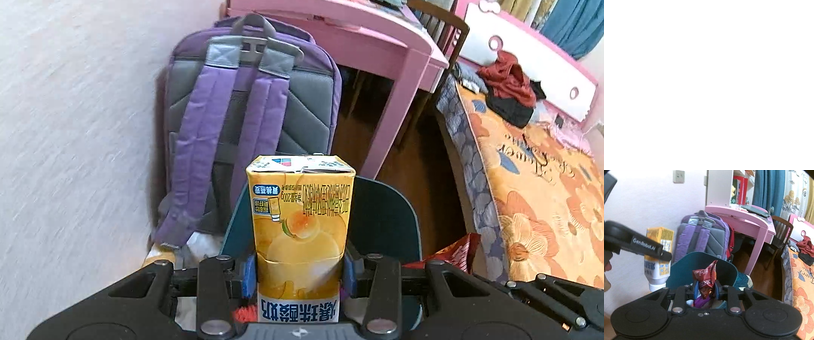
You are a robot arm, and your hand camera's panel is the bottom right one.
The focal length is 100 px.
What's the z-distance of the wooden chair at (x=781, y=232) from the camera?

122.5 cm.

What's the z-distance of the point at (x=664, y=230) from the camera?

16.2 cm.

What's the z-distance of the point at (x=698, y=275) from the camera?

13.2 cm.

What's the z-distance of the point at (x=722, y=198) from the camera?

61.0 cm.

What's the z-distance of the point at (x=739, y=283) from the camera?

63.6 cm.

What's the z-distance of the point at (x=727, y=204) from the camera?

61.7 cm.

